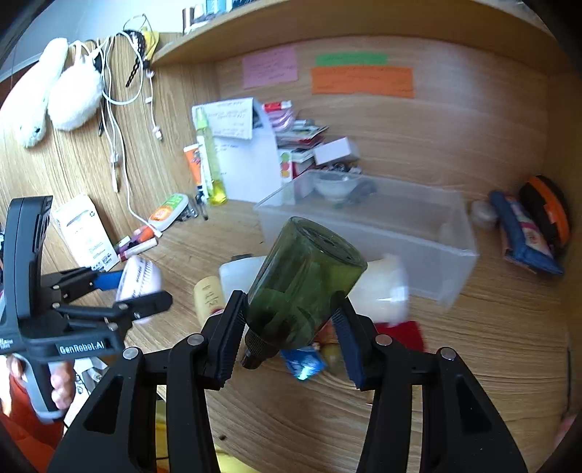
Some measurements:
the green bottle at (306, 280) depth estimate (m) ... 0.090
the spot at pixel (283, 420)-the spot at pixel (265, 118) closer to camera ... spot at pixel (283, 420)
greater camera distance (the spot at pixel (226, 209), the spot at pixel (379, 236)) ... spot at pixel (226, 209)
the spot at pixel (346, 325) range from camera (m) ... 0.085
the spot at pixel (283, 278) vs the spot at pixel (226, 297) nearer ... spot at pixel (283, 278)
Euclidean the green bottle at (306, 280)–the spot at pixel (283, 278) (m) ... 0.010
